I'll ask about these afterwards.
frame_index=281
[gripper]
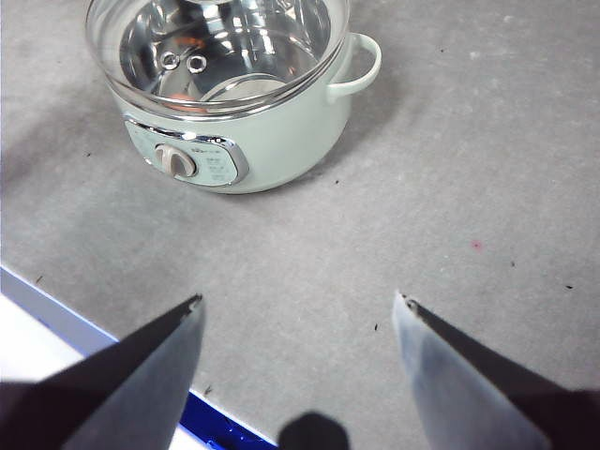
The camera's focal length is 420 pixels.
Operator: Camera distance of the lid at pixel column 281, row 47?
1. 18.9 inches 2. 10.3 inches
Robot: 1.
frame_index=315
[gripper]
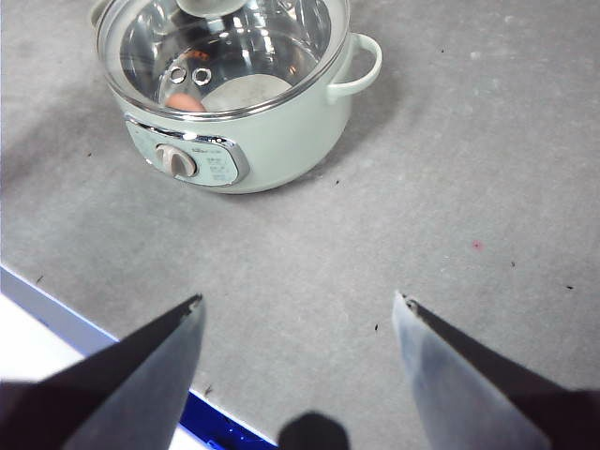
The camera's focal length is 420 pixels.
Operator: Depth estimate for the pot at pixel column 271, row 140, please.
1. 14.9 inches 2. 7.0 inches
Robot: 1.
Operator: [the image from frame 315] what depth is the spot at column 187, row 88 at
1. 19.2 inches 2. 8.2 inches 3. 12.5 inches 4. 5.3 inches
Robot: 1.
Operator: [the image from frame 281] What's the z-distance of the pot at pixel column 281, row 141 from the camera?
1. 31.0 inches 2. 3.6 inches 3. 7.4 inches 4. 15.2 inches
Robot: 4.
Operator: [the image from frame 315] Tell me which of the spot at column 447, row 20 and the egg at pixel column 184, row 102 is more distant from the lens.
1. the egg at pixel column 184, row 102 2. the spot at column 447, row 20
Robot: 2.
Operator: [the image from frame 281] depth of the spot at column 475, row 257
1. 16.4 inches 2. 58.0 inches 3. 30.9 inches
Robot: 1.
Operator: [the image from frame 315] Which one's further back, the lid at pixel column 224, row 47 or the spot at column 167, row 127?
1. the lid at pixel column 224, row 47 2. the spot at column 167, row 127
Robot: 1.
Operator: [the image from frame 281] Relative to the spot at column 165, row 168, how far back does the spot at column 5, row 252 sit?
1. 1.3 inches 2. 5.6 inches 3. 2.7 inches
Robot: 3.
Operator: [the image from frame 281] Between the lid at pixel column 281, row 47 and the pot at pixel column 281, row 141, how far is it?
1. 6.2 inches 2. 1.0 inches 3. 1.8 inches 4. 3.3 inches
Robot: 1.
